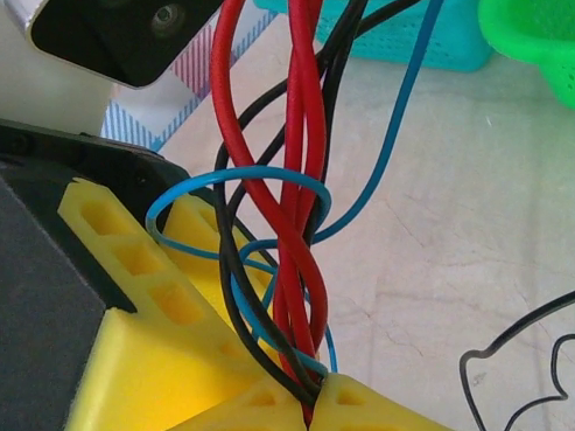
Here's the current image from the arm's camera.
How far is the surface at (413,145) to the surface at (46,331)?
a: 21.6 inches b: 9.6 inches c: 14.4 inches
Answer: c
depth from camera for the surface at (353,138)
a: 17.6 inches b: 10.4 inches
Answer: a
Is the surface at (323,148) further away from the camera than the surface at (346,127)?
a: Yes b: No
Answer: b
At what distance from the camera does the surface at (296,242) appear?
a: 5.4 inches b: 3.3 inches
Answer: b
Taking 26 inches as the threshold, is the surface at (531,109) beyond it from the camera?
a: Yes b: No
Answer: b
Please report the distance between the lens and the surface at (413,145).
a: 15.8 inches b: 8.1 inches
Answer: a
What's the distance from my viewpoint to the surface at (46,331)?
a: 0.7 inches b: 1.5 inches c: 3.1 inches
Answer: c
